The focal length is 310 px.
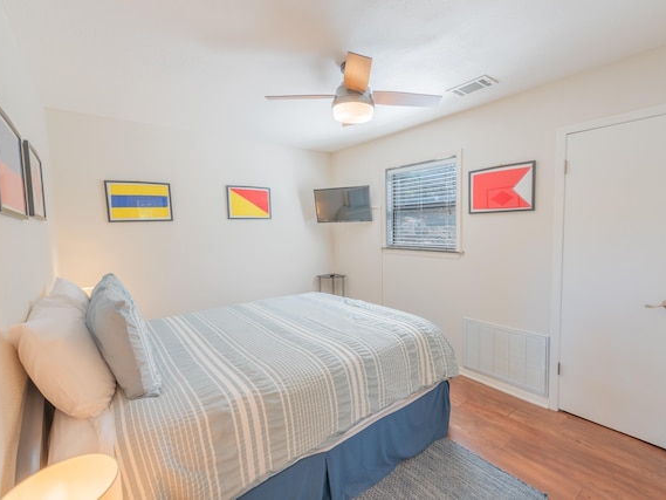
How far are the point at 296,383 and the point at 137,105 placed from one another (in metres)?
2.65

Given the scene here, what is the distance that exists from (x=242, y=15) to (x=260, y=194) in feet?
7.68

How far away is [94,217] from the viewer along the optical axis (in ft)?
9.39

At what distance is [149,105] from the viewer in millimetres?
2657

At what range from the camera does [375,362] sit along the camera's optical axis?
5.75ft

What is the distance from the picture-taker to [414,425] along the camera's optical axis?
1939mm

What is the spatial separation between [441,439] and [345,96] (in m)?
2.35

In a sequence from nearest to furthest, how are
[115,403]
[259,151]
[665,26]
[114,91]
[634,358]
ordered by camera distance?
[115,403], [665,26], [634,358], [114,91], [259,151]

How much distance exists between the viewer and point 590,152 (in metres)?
2.13

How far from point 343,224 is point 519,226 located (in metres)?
2.32

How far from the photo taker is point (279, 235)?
4.02m

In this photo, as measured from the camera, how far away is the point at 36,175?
1.86 m

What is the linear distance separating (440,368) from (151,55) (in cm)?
269

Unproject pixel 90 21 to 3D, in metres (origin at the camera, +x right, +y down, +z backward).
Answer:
(-1.23, -1.16, -1.59)

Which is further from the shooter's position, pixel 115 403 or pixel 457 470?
pixel 457 470

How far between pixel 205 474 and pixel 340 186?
12.1ft

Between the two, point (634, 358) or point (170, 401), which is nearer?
point (170, 401)

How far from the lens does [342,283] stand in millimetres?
4455

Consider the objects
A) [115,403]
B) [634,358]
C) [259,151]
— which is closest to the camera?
[115,403]

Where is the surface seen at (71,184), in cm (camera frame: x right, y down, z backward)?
(-228, -57, -276)

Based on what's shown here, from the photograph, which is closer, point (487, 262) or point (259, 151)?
point (487, 262)

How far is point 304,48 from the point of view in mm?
1843

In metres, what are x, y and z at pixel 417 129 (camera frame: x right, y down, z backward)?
(0.91, -1.29, -3.27)
